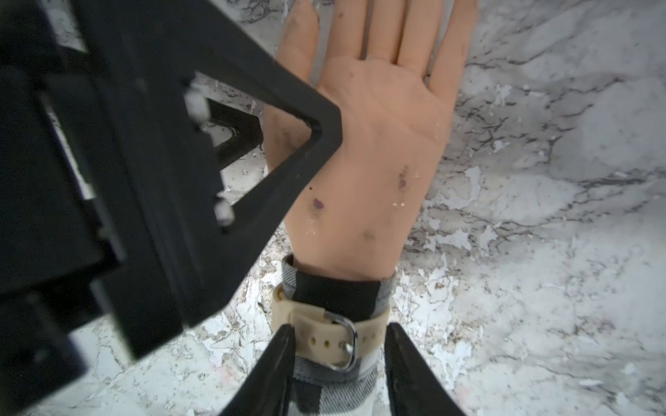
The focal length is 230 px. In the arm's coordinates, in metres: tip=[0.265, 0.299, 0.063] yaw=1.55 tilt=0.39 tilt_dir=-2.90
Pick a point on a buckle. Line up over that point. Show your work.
Buckle: pixel (348, 342)
Where the gripper would land: (345, 282)
Offset right in the picture ≈ 0.005 m
Offset up in the picture ≈ -0.001 m
Picture right, in the arm's axes = (cos(yaw), sin(yaw)) = (cos(1.55), sin(1.55)) = (0.021, 1.000)
Picture up, in the arm's axes = (-sin(yaw), cos(yaw)) = (-1.000, 0.021)
Move = offset right × picture right + offset up × picture up = 0.005 × (0.021, 1.000) + (-0.001) × (-1.000, 0.021) = (0.001, 0.005) m
New position = tip + move = (0.265, 0.299) + (0.001, 0.005) = (0.266, 0.304) m
Length of the move = √(0.001² + 0.005²) = 0.005 m
Lined up already (within 0.02 m)? 0.005 < 0.02, so yes
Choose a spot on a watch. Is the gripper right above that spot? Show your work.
Watch: pixel (316, 338)
Where the gripper would land: (345, 282)
Offset right in the picture ≈ -0.008 m
Offset up in the picture ≈ 0.000 m
Picture right, in the arm's axes = (cos(yaw), sin(yaw)) = (cos(1.55), sin(1.55)) = (0.021, 1.000)
Picture up, in the arm's axes = (-sin(yaw), cos(yaw)) = (-1.000, 0.021)
Move = offset right × picture right + offset up × picture up = -0.008 × (0.021, 1.000) + 0.000 × (-1.000, 0.021) = (0.000, -0.008) m
New position = tip + move = (0.265, 0.299) + (0.000, -0.008) = (0.265, 0.291) m
Length of the move = √(0.000² + (-0.008)²) = 0.008 m
Lined up (within 0.02 m)? 0.008 < 0.02, so yes
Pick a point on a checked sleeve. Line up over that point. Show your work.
Checked sleeve: pixel (335, 291)
Where the gripper would land: (345, 282)
Offset right in the picture ≈ -0.001 m
Offset up in the picture ≈ 0.017 m, after correcting for the viewing angle (in raw pixels, the point is below the landing spot)
Picture right, in the arm's axes = (cos(yaw), sin(yaw)) = (cos(1.55), sin(1.55)) = (0.021, 1.000)
Picture up, in the arm's axes = (-sin(yaw), cos(yaw)) = (-1.000, 0.021)
Move = offset right × picture right + offset up × picture up = -0.001 × (0.021, 1.000) + 0.017 × (-1.000, 0.021) = (-0.017, -0.001) m
New position = tip + move = (0.265, 0.299) + (-0.017, -0.001) = (0.248, 0.298) m
Length of the move = √((-0.017)² + (-0.001)²) = 0.017 m
Lined up already (within 0.02 m)? 0.017 < 0.02, so yes
